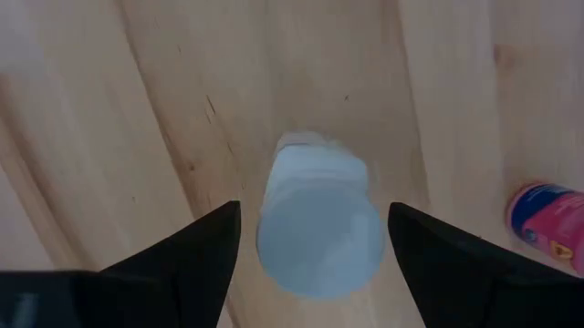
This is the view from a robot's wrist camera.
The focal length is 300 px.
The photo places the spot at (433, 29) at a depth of 15.8 centimetres.
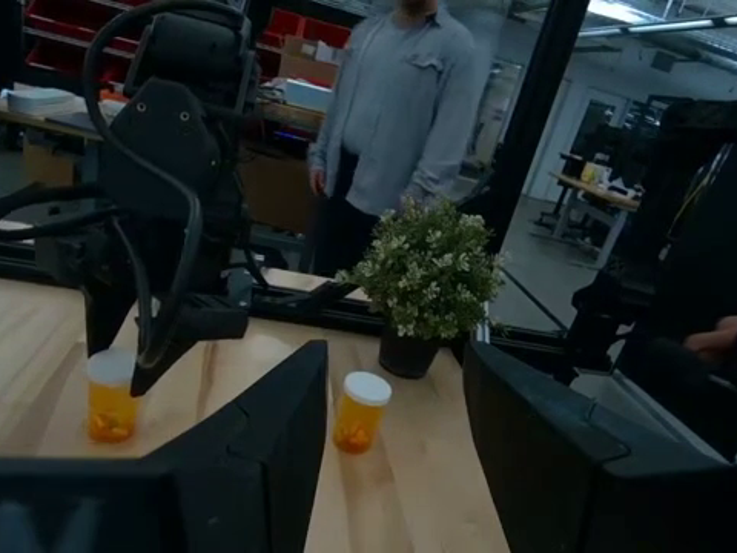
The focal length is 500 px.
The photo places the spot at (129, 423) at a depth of 41.8 centimetres.
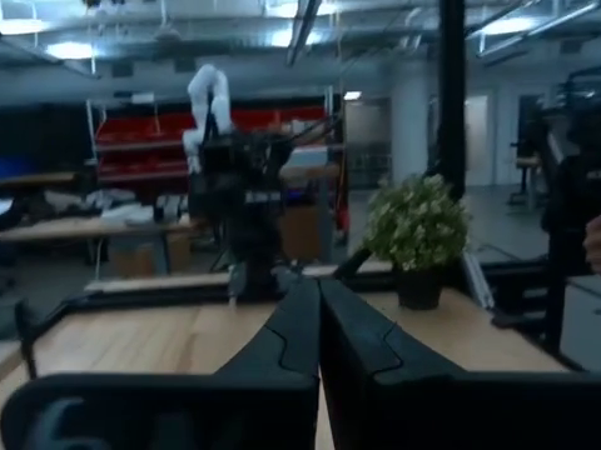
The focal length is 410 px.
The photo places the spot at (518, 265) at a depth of 81.9 centimetres.
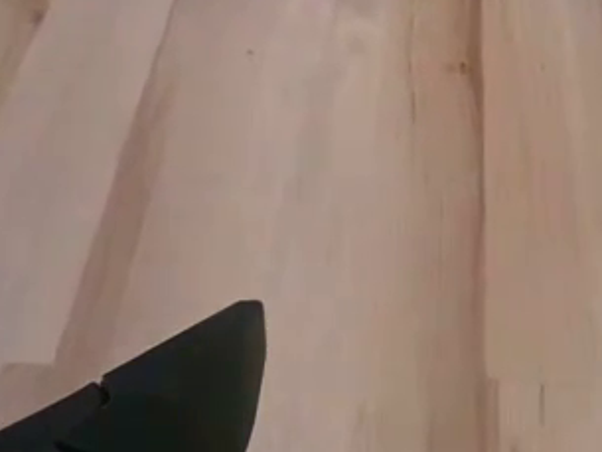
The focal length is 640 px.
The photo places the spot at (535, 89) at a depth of 27.9 centimetres.
